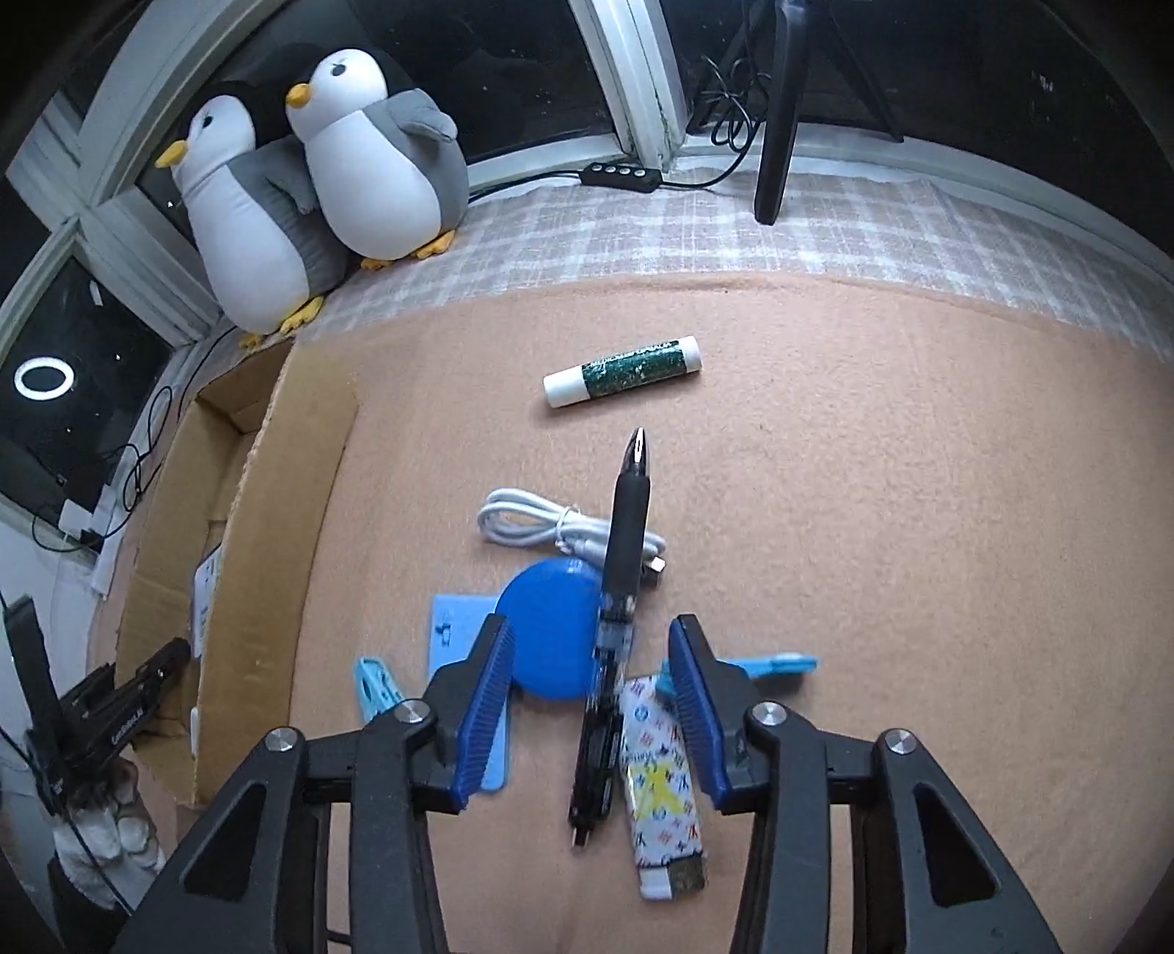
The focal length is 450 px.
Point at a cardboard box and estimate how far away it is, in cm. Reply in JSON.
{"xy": [246, 478], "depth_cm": 16.7}
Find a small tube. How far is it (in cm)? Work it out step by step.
Position in the image: (670, 359)
Edge pixels: (545, 392), (699, 352)
Span in the image = √((699 − 545)² + (392 − 352)²) = 159 px
Physical span ≈ 7.0 cm
Distance from the camera = focal length × physical span / span in the image = 450 × 7.0 / 159 = 19.8 cm
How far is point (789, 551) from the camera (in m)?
0.154
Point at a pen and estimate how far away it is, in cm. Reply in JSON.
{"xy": [601, 730], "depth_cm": 13.2}
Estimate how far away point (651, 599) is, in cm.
16.2
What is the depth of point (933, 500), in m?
0.142
